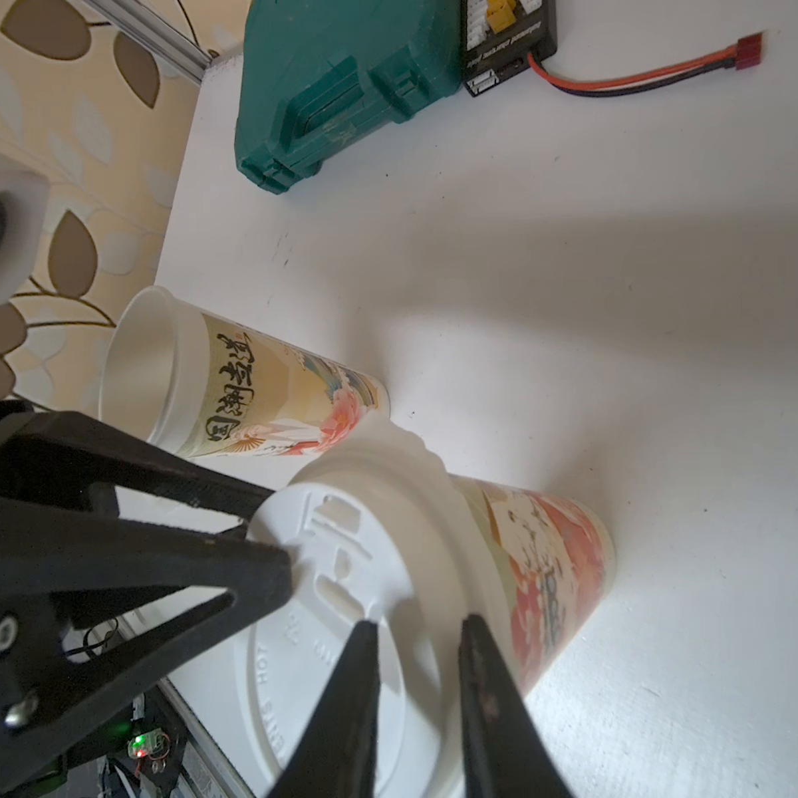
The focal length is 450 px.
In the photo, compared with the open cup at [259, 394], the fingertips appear lower.
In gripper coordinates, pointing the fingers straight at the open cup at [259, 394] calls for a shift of 87mm to the left and 25mm down.
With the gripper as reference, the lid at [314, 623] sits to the left.
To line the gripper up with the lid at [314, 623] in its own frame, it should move 28mm to the left and 21mm down.
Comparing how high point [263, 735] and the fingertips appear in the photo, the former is lower.
